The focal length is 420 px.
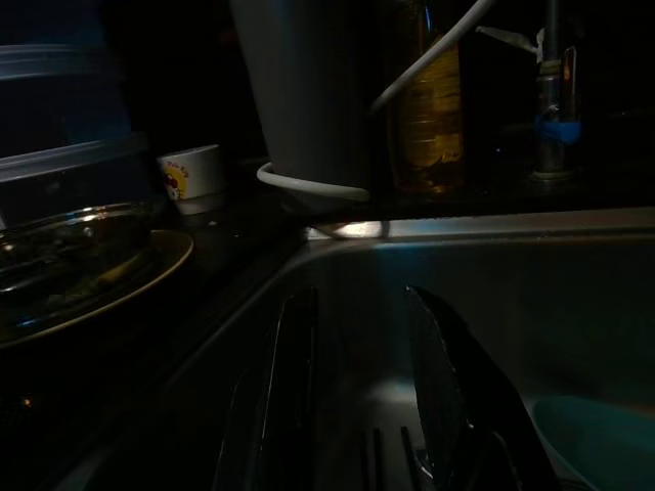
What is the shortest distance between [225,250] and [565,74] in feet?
1.083

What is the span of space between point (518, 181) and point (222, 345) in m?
0.325

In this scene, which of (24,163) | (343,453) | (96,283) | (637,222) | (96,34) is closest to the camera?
(96,283)

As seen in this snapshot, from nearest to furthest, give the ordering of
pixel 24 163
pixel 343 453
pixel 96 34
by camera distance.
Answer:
1. pixel 343 453
2. pixel 24 163
3. pixel 96 34

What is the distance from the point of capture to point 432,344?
0.284ft

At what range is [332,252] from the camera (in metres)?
0.426

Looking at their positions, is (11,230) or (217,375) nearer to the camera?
(217,375)

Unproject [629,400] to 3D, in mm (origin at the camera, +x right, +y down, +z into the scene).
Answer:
(281, 153, 381)

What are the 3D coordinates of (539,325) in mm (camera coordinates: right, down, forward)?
(200, 85, 387)

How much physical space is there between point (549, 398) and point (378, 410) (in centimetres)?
16.6

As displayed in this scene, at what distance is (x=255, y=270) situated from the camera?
0.381m

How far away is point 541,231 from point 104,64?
0.515 meters

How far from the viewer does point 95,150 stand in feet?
1.567

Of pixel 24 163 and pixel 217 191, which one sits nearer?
pixel 24 163

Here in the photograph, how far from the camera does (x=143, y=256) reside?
311 millimetres

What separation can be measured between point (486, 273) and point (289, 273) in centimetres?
18.8

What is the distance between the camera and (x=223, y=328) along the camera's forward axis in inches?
12.35

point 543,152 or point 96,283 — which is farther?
point 543,152

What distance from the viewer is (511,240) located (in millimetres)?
377

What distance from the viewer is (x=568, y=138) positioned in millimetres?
345

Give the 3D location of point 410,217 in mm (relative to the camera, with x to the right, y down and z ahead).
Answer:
(86, -19, 428)

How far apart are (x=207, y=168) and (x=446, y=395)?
0.501 metres

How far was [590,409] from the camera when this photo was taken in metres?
0.358
